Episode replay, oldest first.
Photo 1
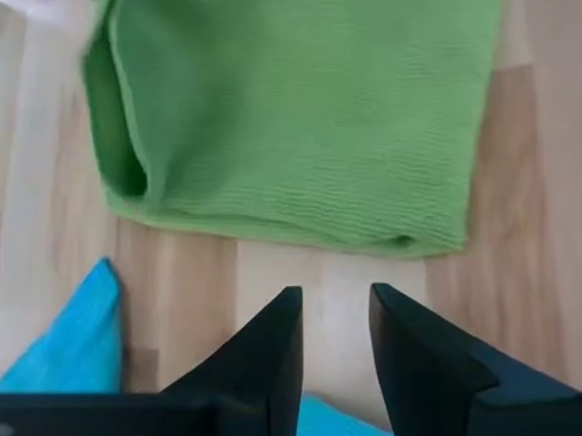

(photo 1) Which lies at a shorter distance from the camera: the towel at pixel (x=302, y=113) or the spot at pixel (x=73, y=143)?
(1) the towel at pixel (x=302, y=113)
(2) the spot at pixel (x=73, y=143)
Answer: (1) the towel at pixel (x=302, y=113)
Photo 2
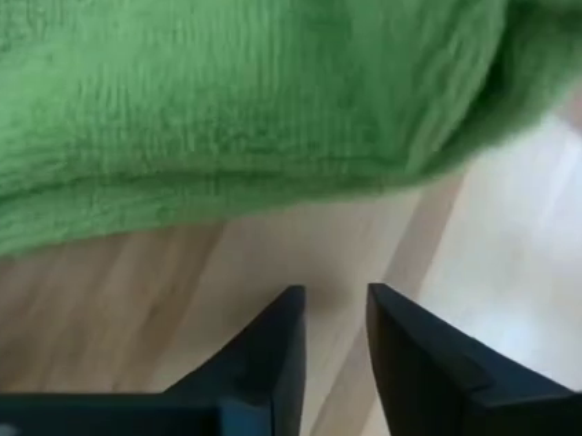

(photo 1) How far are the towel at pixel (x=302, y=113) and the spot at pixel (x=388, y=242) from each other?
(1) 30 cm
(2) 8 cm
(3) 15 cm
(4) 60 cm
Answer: (2) 8 cm
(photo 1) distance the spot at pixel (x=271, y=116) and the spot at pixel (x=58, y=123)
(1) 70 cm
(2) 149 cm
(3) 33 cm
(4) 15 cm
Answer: (4) 15 cm
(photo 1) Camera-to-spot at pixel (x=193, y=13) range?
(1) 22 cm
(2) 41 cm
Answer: (1) 22 cm
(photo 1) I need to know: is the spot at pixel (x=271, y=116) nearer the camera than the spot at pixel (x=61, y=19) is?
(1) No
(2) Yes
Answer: (2) Yes
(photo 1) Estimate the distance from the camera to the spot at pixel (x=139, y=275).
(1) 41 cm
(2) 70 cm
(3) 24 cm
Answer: (3) 24 cm
